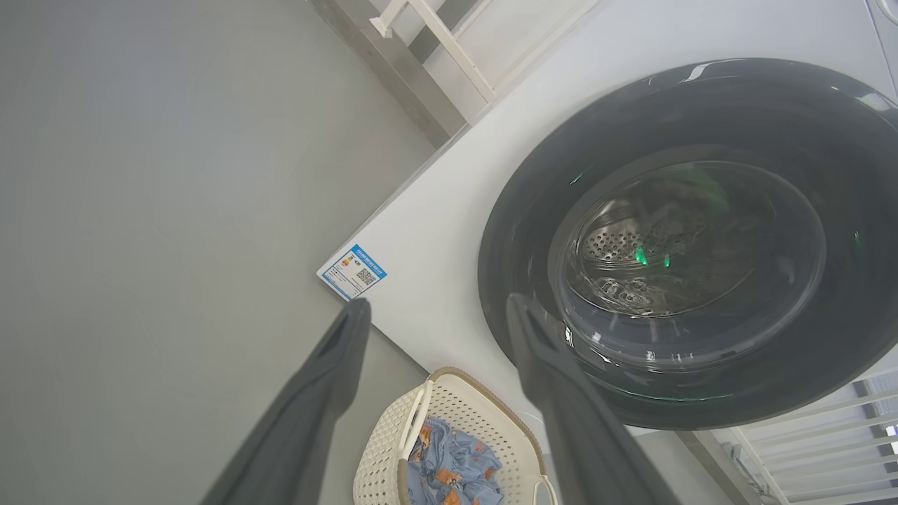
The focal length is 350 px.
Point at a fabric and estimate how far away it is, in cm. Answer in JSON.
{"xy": [453, 463], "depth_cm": 51.2}
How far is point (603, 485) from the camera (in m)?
0.06
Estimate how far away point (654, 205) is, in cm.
40.5
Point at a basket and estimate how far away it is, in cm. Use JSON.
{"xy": [453, 398], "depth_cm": 55.1}
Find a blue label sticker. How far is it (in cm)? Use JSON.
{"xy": [353, 274], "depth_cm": 52.1}
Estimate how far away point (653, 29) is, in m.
0.30
